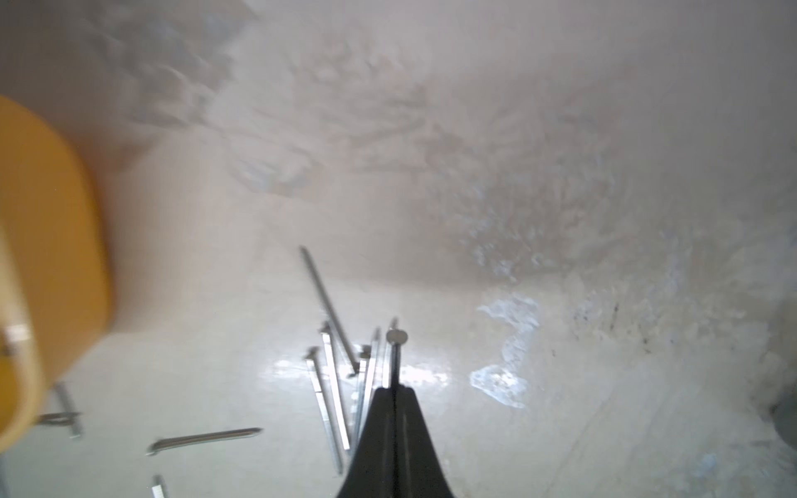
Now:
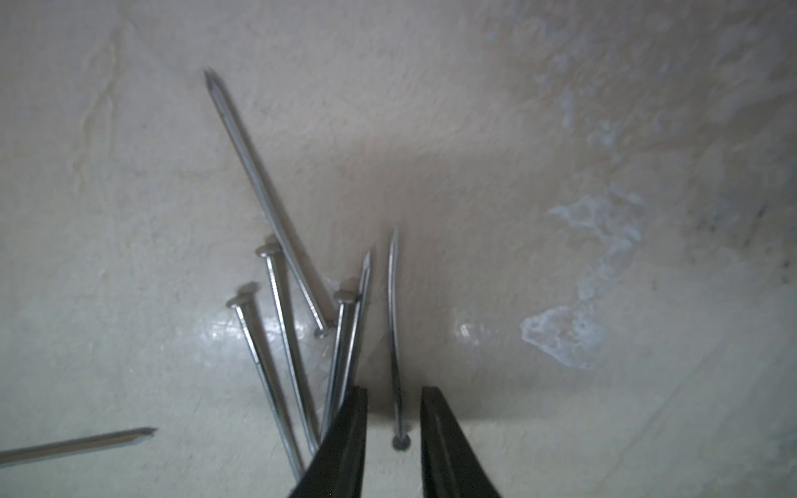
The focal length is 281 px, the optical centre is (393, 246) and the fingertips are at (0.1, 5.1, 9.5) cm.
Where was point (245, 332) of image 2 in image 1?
[311, 374]
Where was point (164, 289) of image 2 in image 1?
[273, 349]
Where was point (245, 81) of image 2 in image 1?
[318, 250]
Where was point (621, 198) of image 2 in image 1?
[520, 301]
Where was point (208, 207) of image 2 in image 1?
[297, 308]
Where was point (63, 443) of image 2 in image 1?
[215, 433]
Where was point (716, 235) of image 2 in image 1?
[588, 322]
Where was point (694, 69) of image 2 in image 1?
[550, 232]
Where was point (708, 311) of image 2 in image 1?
[597, 371]
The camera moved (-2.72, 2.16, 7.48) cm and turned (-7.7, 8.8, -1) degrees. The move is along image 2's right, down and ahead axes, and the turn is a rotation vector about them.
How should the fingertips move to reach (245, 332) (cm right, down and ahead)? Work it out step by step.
Same point in image 1: (311, 374)
Lens distortion: small
Without the rotation = (311, 374) rotated by (7.7, -8.8, 1) degrees = (265, 335)
Disparity in x = 265 − 245 = 20 px
Pixels from centre = 265 − 393 = -128 px
Depth = (focal length × move right − pixels from centre × move ahead) / disparity = (281 × (-2.72) − (-128) × 7.48) / 20 = (-764.32 − (-957.44)) / 20 = 193.12 / 20 = 9.7 cm
Right of the camera ≈ -5.1 cm
Down from the camera ≈ 2.8 cm
Offset = (right, down, depth) − fingertips = (-5.1, 2.8, 9.7) − (0.1, 5.1, 9.5) = (-5.2, -2.3, 0.2) cm
If I closed now, would that point be between the fingertips? no
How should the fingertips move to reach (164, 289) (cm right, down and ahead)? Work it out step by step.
Same point in image 1: (273, 349)
Lens distortion: small
Without the rotation = (273, 349) rotated by (7.7, -8.8, 1) degrees = (223, 312)
Disparity in x = 223 − 164 = 59 px
Pixels from centre = 223 − 393 = -170 px
Depth = (focal length × move right − pixels from centre × move ahead) / disparity = (281 × (-2.72) − (-170) × 7.48) / 59 = (-764.32 − (-1271.6)) / 59 = 507.28 / 59 = 8.6 cm
Right of the camera = (x − centre x) × depth / focal length = (164 − 393) × 8.6 / 281 = -7.0 cm
Down from the camera = (y − centre y) × depth / focal length = (289 − 246) × 8.6 / 281 = 1.3 cm
Offset = (right, down, depth) − fingertips = (-7.0, 1.3, 8.6) − (0.1, 5.1, 9.5) = (-7.1, -3.8, -0.9) cm
If I closed now, would that point be between the fingertips? no
